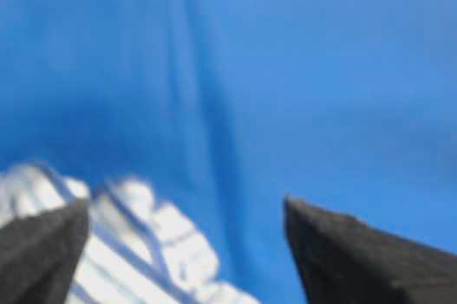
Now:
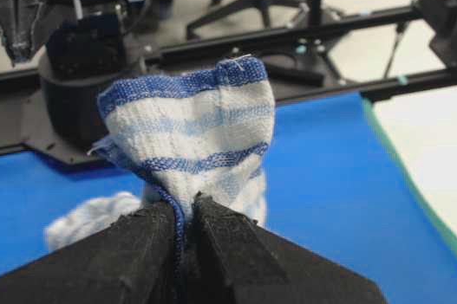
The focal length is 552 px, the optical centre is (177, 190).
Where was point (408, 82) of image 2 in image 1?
out of view
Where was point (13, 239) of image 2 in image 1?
out of view
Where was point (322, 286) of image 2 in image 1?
on the gripper
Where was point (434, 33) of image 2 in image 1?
out of view
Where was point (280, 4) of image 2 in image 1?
out of view
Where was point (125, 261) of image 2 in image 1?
on the gripper
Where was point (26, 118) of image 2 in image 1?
out of view
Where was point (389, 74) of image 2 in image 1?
out of view
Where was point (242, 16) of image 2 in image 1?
out of view
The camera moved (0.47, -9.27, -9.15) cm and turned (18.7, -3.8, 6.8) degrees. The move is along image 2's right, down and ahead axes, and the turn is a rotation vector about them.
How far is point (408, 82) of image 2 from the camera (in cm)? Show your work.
In image 1: out of view, so can't triangulate
Estimated depth ≈ 69.7 cm
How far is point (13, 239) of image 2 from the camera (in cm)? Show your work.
In image 1: out of view, so can't triangulate
Estimated depth ≈ 57.8 cm
